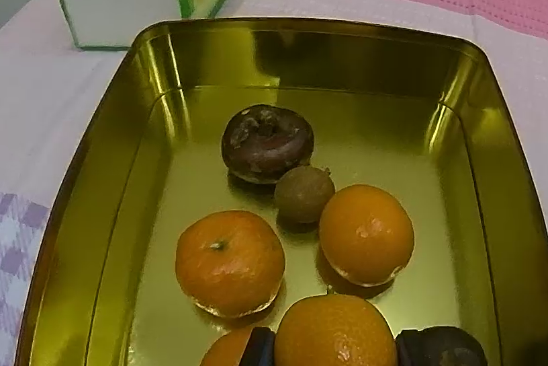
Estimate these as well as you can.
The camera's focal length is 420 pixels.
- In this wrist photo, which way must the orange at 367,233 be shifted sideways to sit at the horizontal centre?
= left
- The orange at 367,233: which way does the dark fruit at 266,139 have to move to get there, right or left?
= right
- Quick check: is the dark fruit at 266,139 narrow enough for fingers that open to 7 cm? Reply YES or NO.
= YES.
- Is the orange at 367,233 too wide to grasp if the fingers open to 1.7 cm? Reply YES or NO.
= YES.
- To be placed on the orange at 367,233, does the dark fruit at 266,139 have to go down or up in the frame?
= down
